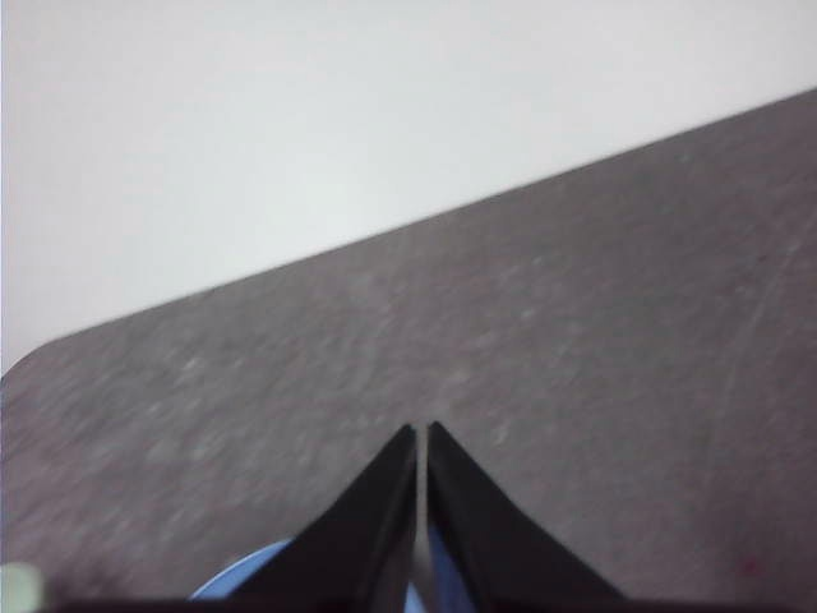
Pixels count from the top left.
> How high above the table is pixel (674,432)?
Its height is 0.000 metres.
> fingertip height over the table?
The drop is 0.210 metres.
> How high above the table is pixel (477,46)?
Its height is 0.175 metres.
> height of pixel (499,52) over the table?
Its height is 0.160 metres.
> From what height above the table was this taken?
It's 0.296 metres up.
